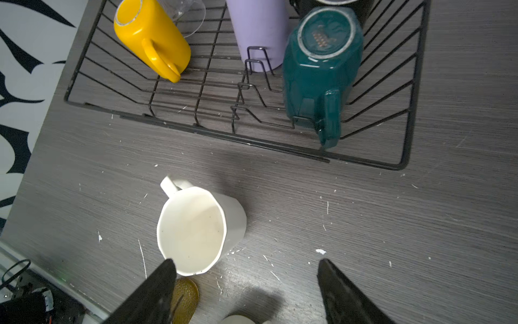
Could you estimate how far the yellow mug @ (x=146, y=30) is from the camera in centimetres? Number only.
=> 26.1
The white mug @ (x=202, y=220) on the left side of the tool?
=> Yes.
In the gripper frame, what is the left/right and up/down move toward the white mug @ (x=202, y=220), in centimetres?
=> left by 7.1 and down by 10.2
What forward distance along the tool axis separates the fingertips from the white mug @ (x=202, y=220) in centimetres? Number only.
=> 14.0
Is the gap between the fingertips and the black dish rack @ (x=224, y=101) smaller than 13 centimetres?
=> No.
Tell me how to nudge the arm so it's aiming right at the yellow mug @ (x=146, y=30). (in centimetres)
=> left by 15.0 and up by 13.0
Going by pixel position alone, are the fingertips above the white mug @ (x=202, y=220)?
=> No.
